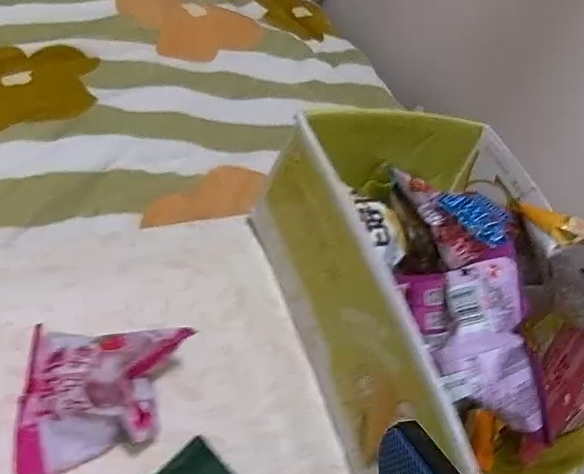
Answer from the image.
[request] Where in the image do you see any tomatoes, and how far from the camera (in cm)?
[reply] This photo doesn't show any tomatoes.
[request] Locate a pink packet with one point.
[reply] <94, 399>
